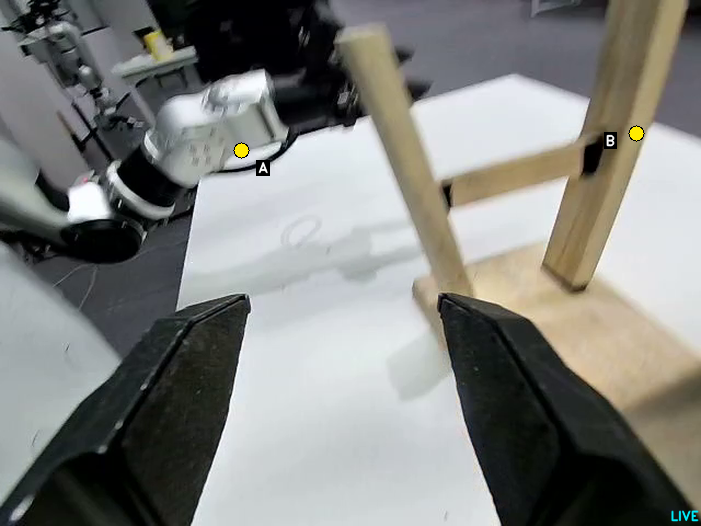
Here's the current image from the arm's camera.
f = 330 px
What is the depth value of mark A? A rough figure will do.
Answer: 31 cm
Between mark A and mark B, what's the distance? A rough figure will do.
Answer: 30 cm
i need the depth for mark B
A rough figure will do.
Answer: 19 cm
